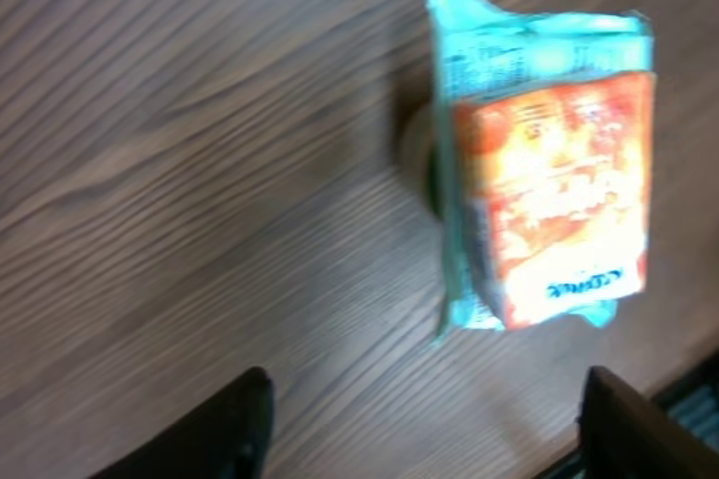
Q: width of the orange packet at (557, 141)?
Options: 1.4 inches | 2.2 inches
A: 2.2 inches
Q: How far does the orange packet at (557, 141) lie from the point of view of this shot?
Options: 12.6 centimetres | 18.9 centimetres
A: 12.6 centimetres
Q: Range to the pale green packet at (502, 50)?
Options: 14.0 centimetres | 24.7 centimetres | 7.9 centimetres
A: 14.0 centimetres
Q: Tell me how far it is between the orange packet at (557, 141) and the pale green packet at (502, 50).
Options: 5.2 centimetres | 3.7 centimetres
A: 3.7 centimetres
